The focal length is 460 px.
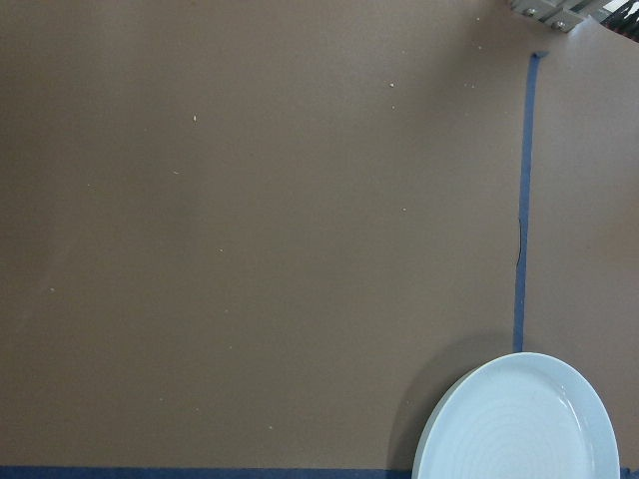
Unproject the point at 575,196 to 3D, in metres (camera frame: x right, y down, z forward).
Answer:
(0.224, -0.041, 0.407)

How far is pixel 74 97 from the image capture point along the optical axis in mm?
267

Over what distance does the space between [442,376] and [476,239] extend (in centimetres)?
10.7

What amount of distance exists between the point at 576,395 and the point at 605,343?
0.06m

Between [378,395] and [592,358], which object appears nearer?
[378,395]

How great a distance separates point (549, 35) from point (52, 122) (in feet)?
1.33

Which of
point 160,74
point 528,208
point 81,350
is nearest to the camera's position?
point 81,350

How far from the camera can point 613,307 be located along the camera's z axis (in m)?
0.41

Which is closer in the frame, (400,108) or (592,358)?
(400,108)

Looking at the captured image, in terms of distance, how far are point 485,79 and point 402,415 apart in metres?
0.27

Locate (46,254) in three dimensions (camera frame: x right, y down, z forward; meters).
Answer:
(-0.149, 0.007, 0.253)

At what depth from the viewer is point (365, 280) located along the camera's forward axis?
323 millimetres

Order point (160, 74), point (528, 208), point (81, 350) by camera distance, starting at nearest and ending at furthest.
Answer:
point (81, 350)
point (160, 74)
point (528, 208)

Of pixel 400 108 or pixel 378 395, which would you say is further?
pixel 400 108

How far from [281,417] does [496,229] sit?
8.63 inches

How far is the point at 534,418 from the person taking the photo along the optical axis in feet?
1.18

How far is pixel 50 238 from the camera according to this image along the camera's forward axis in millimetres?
255

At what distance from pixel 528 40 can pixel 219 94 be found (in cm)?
28.0

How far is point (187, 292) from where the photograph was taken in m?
0.28

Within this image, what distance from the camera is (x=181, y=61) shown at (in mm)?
291

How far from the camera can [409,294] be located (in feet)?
1.10

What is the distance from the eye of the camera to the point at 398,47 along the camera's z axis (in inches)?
13.89

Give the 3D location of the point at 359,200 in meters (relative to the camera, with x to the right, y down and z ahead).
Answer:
(0.028, -0.030, 0.327)
